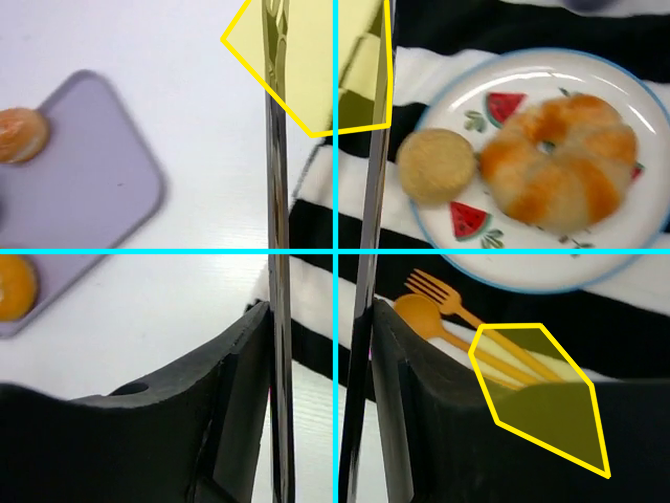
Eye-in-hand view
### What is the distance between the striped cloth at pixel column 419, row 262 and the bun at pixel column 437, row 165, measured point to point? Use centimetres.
8.5 cm

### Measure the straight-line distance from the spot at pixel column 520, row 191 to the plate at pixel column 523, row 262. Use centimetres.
5.9 cm

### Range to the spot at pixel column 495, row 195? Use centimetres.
34.6 cm

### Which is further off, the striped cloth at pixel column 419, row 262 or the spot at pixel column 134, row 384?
the striped cloth at pixel column 419, row 262

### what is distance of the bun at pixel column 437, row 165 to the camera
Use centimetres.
33.8 cm

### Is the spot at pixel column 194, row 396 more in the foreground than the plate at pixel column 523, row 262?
yes

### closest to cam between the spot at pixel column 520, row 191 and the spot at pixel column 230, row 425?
the spot at pixel column 230, row 425

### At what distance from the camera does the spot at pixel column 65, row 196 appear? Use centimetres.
49.3 cm

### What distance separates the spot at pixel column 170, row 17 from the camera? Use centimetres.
48.3 cm

